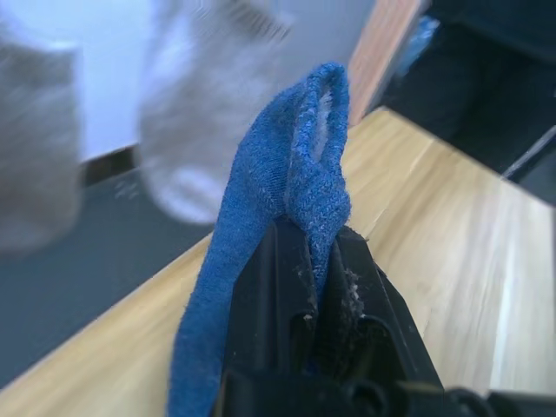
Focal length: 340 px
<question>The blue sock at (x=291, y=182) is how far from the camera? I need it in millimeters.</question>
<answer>87 millimeters</answer>
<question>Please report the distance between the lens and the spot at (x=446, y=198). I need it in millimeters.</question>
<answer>340 millimeters</answer>
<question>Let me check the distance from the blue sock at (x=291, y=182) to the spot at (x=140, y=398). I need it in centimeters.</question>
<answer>15.9 centimeters</answer>
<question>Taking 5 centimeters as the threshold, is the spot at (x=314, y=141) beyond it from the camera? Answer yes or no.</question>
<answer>yes</answer>
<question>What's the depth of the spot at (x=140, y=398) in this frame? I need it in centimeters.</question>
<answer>17.7 centimeters</answer>
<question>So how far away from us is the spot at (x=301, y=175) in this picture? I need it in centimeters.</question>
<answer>8.4 centimeters</answer>
